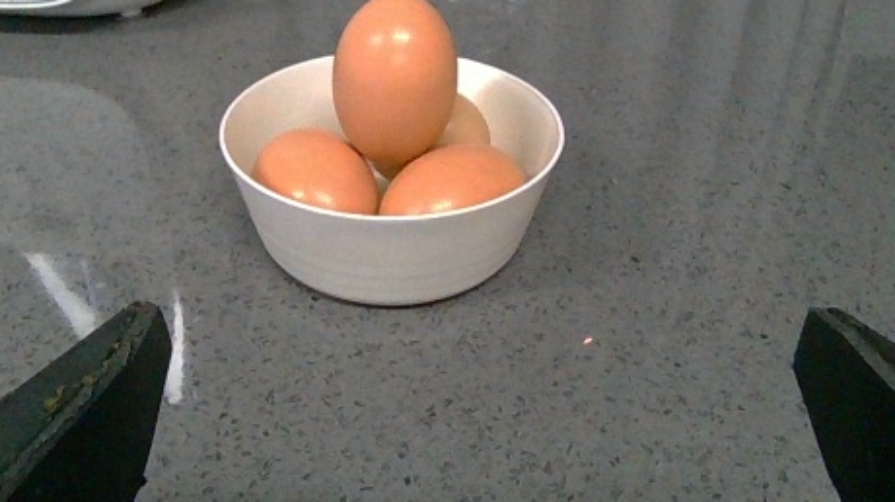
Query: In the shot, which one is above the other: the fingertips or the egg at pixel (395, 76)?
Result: The egg at pixel (395, 76)
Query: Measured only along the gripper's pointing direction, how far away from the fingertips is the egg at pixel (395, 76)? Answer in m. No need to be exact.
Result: ~0.16 m
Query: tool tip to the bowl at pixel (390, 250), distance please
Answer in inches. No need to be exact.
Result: ~5 in
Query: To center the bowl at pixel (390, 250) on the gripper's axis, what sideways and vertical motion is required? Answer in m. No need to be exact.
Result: 0.01 m left, 0.07 m down
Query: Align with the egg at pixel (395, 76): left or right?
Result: Left
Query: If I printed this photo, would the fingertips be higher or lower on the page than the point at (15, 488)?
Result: Higher
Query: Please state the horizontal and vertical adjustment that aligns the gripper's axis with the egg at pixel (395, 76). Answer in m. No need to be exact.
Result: 0.01 m left, 0.04 m down
